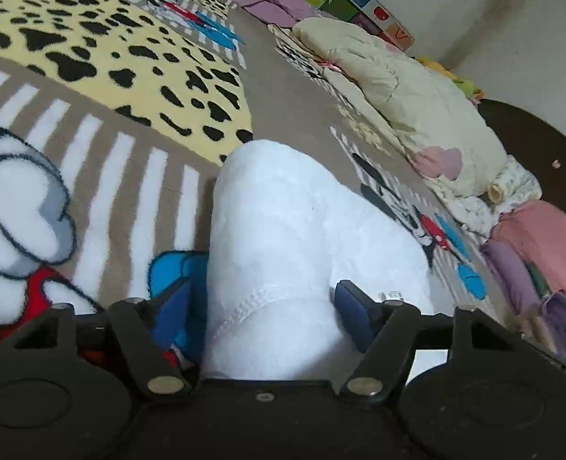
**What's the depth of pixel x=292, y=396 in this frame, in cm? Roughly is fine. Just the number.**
6

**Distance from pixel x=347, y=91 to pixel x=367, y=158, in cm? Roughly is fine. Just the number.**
40

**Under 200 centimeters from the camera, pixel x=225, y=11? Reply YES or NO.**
YES.

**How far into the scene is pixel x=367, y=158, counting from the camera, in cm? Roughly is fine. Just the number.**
53

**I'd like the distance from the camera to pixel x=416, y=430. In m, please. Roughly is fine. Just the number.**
0.05

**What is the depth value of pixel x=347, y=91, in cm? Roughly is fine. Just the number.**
83

